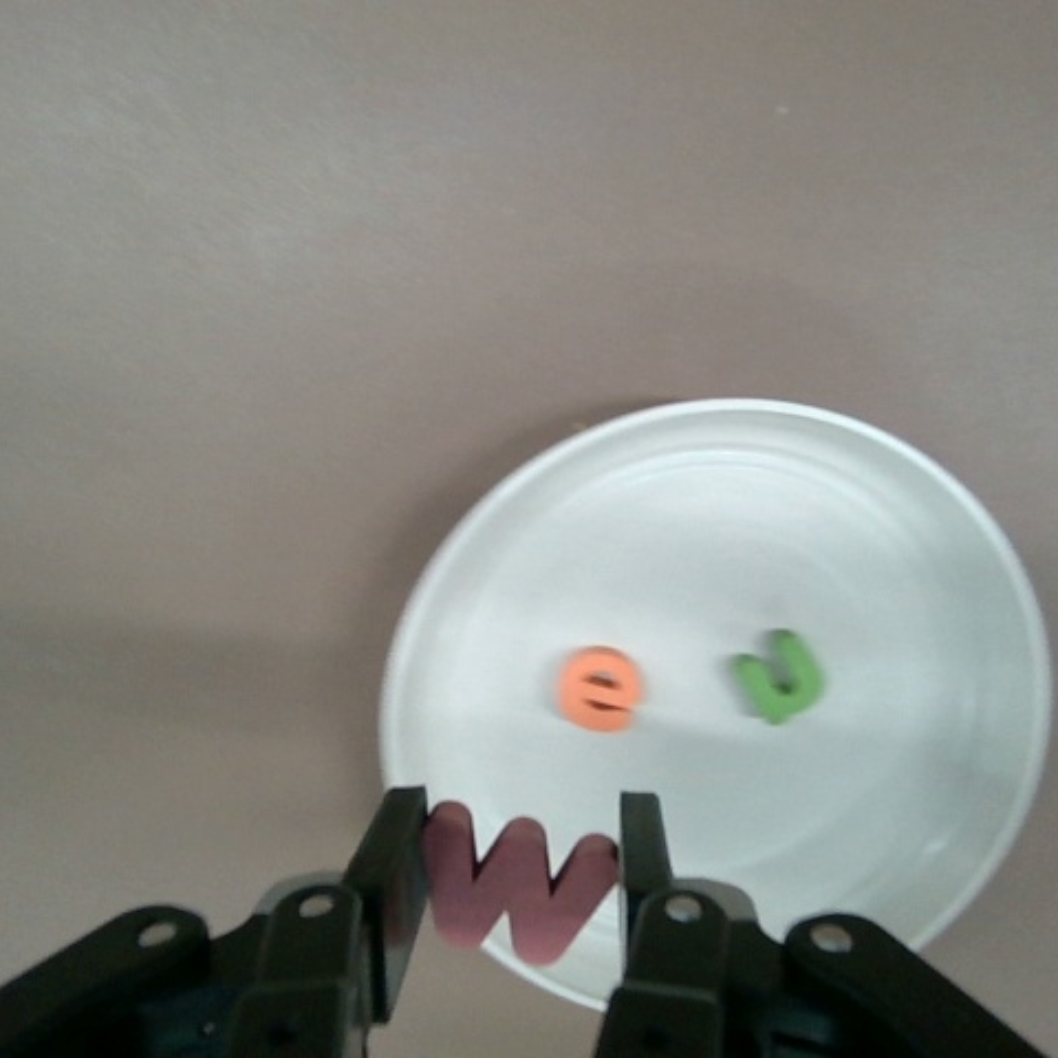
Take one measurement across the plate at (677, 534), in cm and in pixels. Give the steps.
Physical span ≈ 19.2 cm
Edges: (430, 563), (1045, 746)
Span in pixels = √((1045 − 430)² + (746 − 563)²) = 642 px
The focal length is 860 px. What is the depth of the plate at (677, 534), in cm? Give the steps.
Distance = focal length × physical span ÷ span in pixels = 860 × 19.2 ÷ 642 = 25.7 cm
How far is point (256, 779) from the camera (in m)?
0.274
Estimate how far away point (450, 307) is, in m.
0.249
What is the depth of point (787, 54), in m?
0.241
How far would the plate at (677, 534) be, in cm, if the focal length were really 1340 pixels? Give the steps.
Distance = focal length × physical span ÷ span in pixels = 1340 × 19.2 ÷ 642 = 40.1 cm
